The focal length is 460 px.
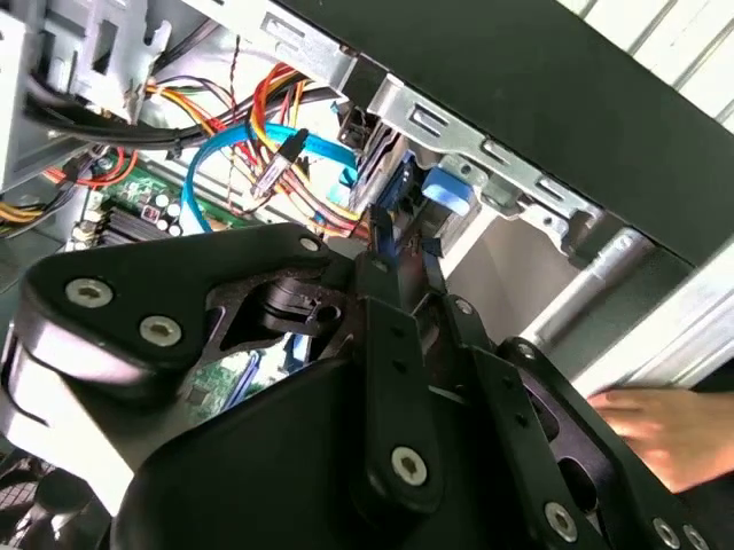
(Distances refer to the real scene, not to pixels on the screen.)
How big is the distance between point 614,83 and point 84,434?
5.69 inches

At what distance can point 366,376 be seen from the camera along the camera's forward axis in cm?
7.8

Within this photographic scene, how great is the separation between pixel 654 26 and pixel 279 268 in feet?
0.965

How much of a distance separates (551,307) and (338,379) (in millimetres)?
115

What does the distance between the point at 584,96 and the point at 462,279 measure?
0.190 metres

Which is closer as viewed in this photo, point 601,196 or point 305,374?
point 305,374

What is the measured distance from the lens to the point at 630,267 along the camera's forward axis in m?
0.154

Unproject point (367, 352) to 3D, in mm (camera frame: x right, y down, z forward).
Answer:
(0, 15, 83)

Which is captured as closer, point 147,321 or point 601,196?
point 147,321

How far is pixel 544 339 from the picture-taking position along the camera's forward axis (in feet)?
0.570

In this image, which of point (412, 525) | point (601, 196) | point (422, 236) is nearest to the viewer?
point (412, 525)

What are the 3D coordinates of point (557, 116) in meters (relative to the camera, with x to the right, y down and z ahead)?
(0.054, -0.044, 0.127)

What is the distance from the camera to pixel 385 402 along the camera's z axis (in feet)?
0.239

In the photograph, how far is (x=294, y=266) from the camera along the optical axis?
102 mm

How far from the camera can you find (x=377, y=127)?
0.246 metres

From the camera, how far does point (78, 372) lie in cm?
6.7

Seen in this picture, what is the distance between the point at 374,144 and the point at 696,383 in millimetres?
384

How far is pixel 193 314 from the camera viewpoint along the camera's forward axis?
0.074 meters

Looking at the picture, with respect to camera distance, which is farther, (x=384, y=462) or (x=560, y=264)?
(x=560, y=264)

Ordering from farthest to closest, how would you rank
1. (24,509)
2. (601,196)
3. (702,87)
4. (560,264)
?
(24,509) → (702,87) → (560,264) → (601,196)

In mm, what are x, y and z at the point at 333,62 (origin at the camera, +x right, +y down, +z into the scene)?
(-9, -59, 127)

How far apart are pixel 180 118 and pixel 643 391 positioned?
1.410 feet

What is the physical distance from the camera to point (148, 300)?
7.2 cm
